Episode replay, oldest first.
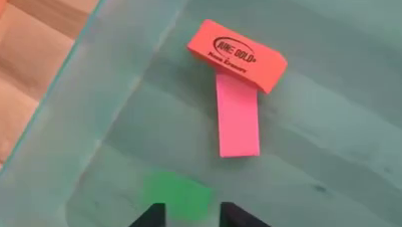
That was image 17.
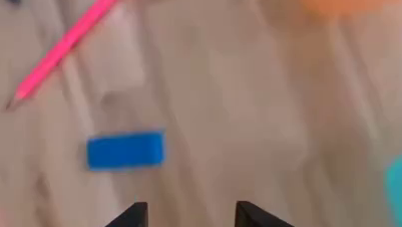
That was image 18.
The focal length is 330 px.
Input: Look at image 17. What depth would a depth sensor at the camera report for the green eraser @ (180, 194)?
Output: ~18.9 cm.
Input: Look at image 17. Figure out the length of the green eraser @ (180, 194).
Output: ~3.9 cm.
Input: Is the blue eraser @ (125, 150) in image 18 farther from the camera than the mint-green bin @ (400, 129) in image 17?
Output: Yes.
